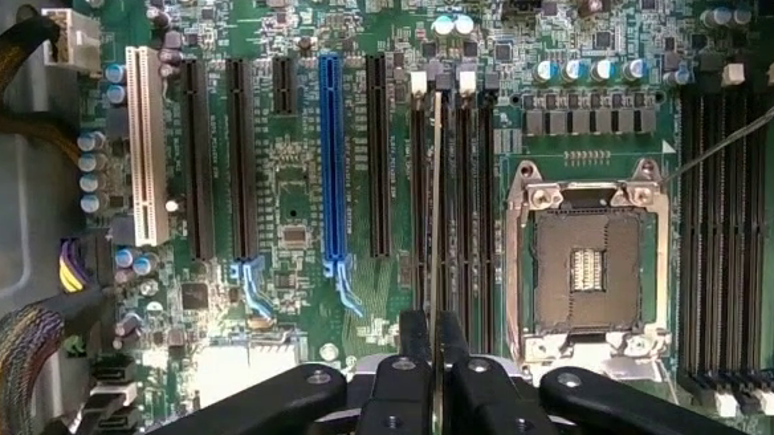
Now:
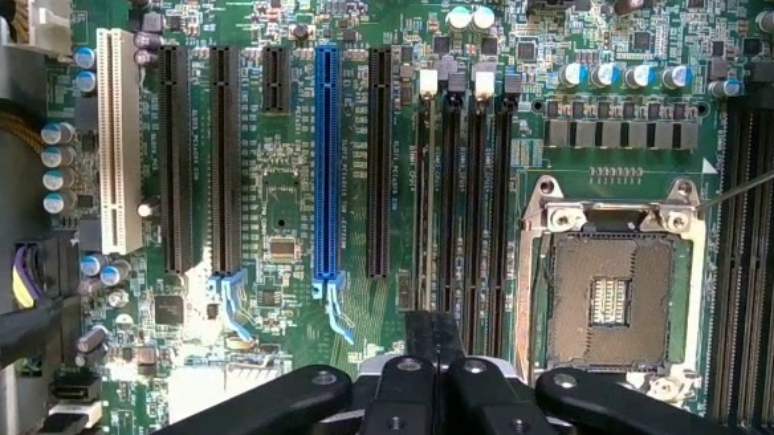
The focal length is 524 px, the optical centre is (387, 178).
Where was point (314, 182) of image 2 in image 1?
[321, 175]
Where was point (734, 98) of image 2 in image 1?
[685, 86]
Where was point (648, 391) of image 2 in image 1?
[626, 349]
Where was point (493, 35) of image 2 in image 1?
[473, 39]
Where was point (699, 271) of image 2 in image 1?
[664, 240]
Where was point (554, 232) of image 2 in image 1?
[535, 210]
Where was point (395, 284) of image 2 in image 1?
[397, 263]
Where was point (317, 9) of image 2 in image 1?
[318, 23]
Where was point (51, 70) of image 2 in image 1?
[82, 86]
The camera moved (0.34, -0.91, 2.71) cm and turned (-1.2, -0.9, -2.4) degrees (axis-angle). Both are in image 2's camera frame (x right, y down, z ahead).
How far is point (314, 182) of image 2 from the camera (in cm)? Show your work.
Match in image 1: (321, 175)
Lens distortion: small
Corrected for the turn = (321, 175) rotated by (1.2, 0.9, 2.4) degrees = (330, 161)
Shift in y = 161 - 182 = -21 px
Pixels from centre = 161 - 178 = -17 px
Depth = (focal length * move down - pixels from centre * move ahead) / shift = (524 * (-0.91) - (-17) * 2.71) / (-21) = (-476.84 - (-46.07)) / (-21) = -430.77 / (-21) = 20.5 cm
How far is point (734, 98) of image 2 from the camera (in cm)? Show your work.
Match in image 1: (685, 86)
Lens distortion: small
Corrected for the turn = (685, 86) rotated by (1.2, 0.9, 2.4) degrees = (701, 87)
Shift in x = 701 - 734 = -33 px
Pixels from centre = 701 - 387 = 314 px
Depth = (focal length * move right - pixels from centre * move ahead) / shift = (524 * 0.34 - 314 * 2.71) / (-33) = (178.16 - 850.94) / (-33) = -672.78 / (-33) = 20.4 cm
